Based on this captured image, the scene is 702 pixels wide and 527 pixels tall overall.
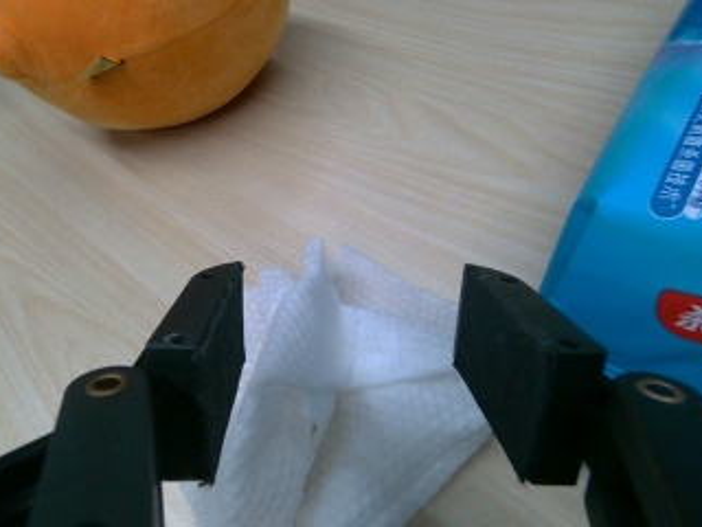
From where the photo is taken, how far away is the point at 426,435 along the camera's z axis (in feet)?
0.46

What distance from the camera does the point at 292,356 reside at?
13.9 centimetres

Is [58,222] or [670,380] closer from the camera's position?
[670,380]

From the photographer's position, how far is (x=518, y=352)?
0.08 meters

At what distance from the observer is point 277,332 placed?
5.55 inches

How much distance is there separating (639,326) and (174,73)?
19.4 centimetres

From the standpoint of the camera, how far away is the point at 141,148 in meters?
0.24

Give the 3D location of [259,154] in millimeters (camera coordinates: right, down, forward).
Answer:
(-44, -53, 228)

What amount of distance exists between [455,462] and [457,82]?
7.07 inches

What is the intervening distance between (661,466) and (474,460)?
0.300 ft

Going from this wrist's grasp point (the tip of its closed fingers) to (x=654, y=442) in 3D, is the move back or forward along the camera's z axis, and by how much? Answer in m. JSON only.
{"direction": "back", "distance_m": 0.054}

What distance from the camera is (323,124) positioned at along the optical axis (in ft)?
0.77

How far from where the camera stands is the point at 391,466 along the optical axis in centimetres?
13.9

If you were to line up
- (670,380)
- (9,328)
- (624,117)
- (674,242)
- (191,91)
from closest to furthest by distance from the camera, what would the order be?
(670,380) < (674,242) < (624,117) < (9,328) < (191,91)

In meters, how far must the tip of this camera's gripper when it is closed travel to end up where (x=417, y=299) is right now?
0.06

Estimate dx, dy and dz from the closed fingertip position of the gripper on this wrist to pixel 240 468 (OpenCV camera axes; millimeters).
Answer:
(-28, 50, 15)

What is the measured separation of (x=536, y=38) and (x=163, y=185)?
0.665 ft

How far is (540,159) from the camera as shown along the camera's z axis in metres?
0.20

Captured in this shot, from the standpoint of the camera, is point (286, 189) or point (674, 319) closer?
point (674, 319)

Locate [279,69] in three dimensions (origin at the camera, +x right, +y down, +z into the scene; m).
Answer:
(-0.041, -0.111, 0.268)

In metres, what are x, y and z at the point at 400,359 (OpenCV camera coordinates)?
(0.014, 0.029, 0.146)

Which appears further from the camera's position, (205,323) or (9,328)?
(9,328)

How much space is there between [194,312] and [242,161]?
0.16m

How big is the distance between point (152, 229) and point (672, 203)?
0.19 metres

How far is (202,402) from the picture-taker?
0.07m

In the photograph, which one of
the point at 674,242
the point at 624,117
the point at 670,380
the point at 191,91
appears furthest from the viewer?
the point at 191,91

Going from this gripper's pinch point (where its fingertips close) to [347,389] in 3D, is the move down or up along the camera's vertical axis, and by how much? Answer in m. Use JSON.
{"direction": "down", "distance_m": 0.033}
